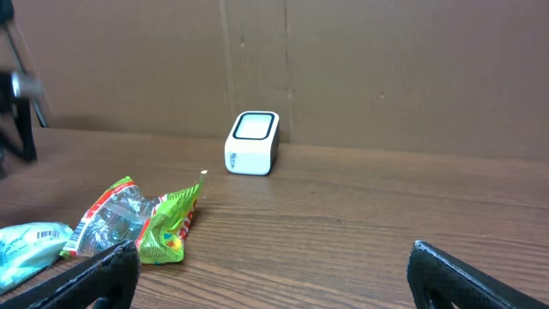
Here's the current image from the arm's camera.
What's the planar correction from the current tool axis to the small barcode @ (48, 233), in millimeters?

left: 282 / down: 163

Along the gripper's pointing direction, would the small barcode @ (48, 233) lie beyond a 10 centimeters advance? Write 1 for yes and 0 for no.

1

